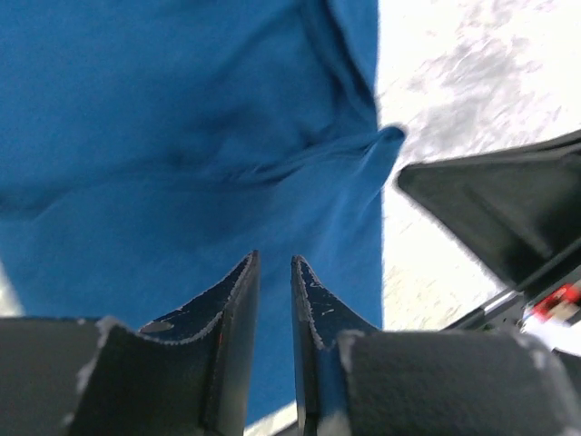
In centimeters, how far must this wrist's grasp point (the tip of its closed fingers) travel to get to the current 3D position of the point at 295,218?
7.8

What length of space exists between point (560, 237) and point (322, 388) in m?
0.164

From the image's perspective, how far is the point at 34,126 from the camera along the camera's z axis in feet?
0.477

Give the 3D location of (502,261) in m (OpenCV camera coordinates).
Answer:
(0.102, 0.020, 0.169)

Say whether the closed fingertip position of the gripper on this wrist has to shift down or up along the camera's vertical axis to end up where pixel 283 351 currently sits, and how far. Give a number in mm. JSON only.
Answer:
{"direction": "down", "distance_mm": 74}

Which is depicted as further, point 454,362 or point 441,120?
point 441,120

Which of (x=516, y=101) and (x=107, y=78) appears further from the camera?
(x=516, y=101)

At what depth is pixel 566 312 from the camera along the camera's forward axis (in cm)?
14.6

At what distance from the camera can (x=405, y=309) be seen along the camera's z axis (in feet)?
1.113

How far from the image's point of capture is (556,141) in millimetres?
162

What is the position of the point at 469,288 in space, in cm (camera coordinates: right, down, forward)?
(20.2, 7.6, 39.4)

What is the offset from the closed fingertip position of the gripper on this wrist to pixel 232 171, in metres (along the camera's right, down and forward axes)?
(-0.025, -0.045, 0.045)

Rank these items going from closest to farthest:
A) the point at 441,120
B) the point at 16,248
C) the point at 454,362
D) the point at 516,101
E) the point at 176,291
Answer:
1. the point at 454,362
2. the point at 16,248
3. the point at 176,291
4. the point at 441,120
5. the point at 516,101

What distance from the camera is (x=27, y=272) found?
0.162 meters

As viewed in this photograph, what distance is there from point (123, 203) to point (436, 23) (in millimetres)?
243

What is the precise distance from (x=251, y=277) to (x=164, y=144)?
9.3 centimetres

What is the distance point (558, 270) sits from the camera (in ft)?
0.491

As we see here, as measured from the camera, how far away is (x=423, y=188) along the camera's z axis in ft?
0.595

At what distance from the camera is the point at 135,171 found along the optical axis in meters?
0.170

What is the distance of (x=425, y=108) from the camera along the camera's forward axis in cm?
27.3

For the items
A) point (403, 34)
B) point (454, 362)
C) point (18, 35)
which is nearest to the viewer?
point (454, 362)

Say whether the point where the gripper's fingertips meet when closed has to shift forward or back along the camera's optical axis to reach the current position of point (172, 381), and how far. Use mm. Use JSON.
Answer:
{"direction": "back", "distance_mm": 100}

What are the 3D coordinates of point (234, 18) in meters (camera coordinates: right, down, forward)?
(-0.027, -0.099, 0.172)

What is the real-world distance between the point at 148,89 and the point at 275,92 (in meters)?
0.067

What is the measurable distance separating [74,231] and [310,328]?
0.454ft

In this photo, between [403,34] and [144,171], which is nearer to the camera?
[144,171]

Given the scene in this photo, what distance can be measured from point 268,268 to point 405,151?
0.467 feet
